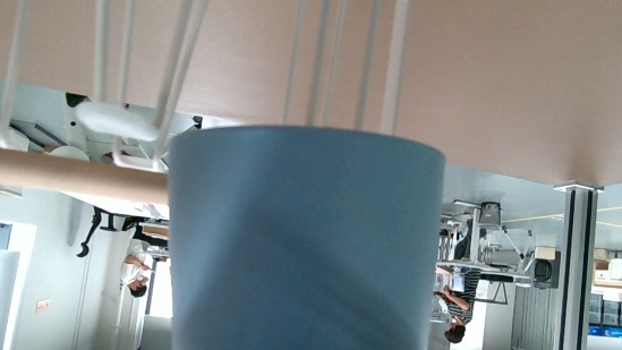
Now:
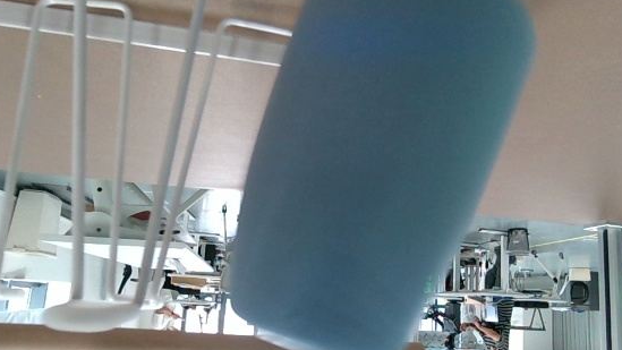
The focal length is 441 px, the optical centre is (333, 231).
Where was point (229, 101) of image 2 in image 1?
[226, 6]
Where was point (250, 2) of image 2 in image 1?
out of view
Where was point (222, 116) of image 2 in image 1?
[217, 24]
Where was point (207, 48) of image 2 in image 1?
out of view
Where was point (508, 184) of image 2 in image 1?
[487, 130]
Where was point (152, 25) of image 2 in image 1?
out of view
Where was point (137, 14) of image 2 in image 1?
out of view
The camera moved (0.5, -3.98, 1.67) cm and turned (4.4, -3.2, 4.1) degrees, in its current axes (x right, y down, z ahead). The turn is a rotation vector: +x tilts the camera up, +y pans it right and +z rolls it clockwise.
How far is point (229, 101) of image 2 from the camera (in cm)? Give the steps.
In image 1: (226, 6)
Lens distortion: small
Corrected for the turn = (226, 6) rotated by (-4.4, 3.2, -4.1) degrees = (241, 56)
Shift in y = 56 - 101 = -45 px
Pixels from centre = 56 - 231 = -175 px
Depth = (focal length × move down - pixels from centre × move ahead) / shift = (441 × (-3.98) - (-175) × 1.67) / (-45) = (-1755.18 - (-292.25)) / (-45) = -1462.93 / (-45) = 32.5 cm
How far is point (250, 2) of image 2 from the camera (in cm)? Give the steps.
In image 1: out of view, so can't triangulate
Depth by eye ≈ 21.1 cm
